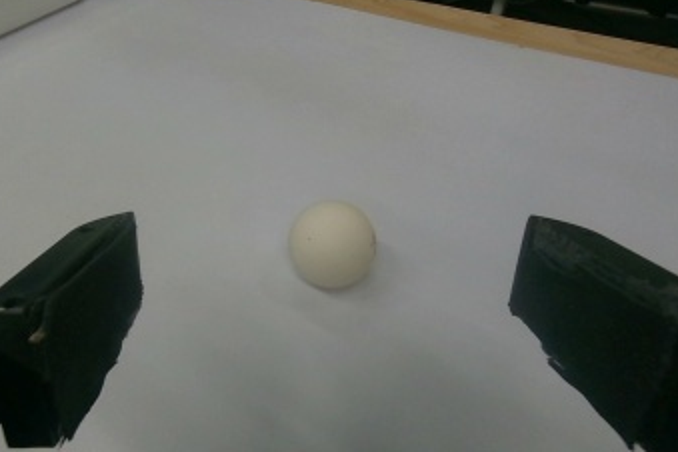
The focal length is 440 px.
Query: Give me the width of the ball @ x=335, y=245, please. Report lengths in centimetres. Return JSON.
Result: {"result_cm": 3.9}
